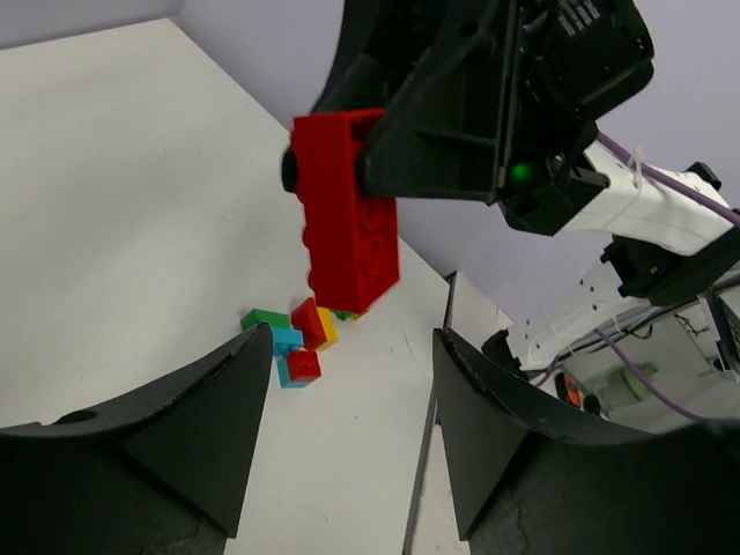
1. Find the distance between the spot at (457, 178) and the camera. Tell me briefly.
Estimated at 0.190 m.
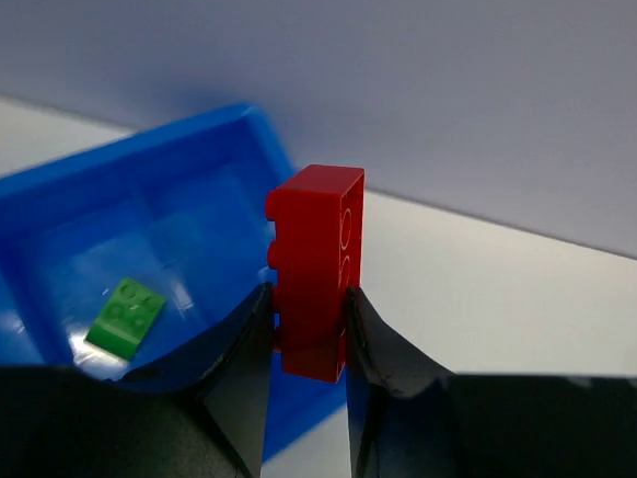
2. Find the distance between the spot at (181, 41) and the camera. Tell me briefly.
Estimated at 0.238 m.
